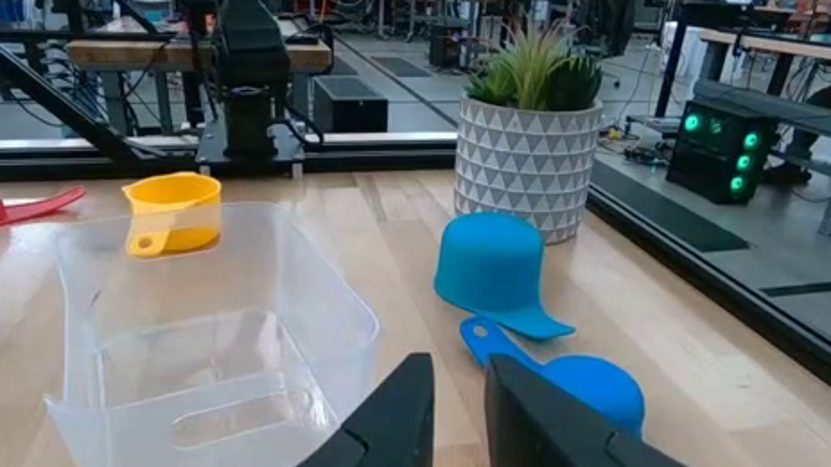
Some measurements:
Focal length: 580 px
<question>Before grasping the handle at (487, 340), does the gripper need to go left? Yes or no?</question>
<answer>No</answer>
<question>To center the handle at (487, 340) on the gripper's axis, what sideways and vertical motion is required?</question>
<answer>Right 1.8 in, down 4.3 in.</answer>
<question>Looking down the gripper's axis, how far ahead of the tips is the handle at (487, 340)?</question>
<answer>Roughly 9.9 in.</answer>
